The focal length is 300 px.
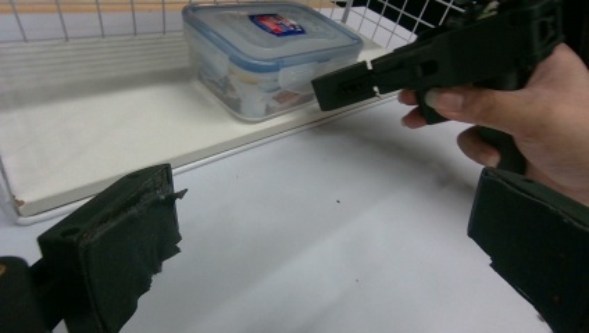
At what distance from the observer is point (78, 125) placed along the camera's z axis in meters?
0.180

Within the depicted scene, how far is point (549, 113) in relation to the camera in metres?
0.161

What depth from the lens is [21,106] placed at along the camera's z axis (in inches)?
7.07

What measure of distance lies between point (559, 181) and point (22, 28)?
1.294ft

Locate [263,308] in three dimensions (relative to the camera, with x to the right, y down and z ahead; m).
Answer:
(-0.015, 0.069, 0.145)

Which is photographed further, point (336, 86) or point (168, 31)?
point (168, 31)

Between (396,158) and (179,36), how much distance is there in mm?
232

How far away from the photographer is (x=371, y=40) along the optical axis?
0.404 m

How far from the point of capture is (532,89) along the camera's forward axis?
168 millimetres

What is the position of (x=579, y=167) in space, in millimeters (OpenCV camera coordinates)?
(160, 0, 168)

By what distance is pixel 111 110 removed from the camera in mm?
196

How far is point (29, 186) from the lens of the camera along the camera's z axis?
14.6 cm

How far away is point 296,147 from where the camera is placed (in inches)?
9.28

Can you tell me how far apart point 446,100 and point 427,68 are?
0.072 ft

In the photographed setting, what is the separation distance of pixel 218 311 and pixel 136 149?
0.344 ft

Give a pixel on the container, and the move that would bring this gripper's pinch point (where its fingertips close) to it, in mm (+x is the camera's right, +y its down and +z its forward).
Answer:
(271, 56), offset (-24, -78, 79)

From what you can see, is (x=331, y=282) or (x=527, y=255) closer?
(x=527, y=255)

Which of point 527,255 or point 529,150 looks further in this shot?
point 529,150
